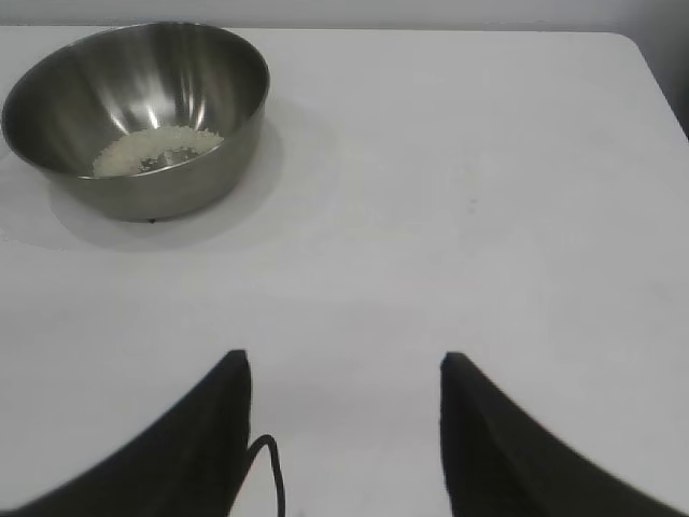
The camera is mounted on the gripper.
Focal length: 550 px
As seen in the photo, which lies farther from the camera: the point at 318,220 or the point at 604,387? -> From the camera's viewpoint, the farther of the point at 318,220 and the point at 604,387 is the point at 318,220.
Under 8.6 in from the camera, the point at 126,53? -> no
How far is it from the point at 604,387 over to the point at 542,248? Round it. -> As the crow flies, the point at 604,387 to the point at 542,248 is 5 in.
